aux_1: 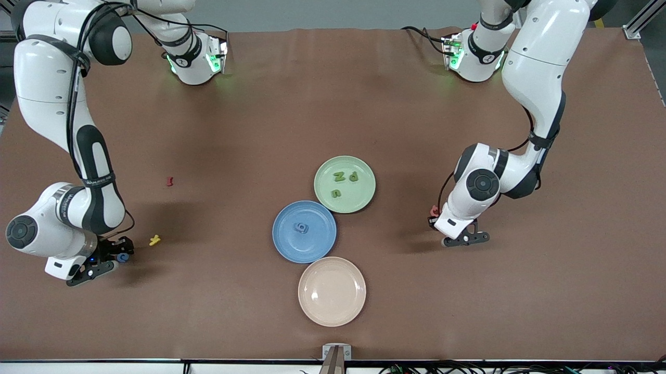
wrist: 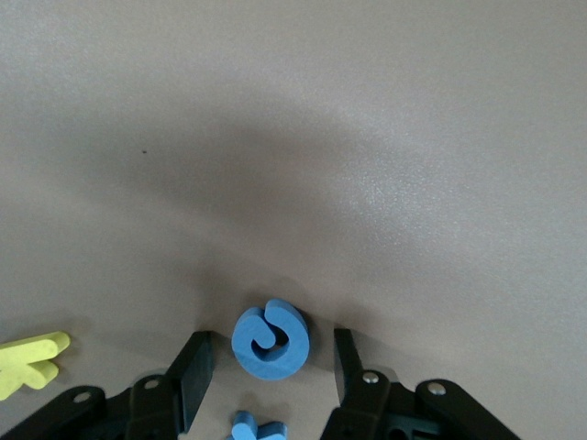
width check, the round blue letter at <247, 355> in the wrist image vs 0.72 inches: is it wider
yes
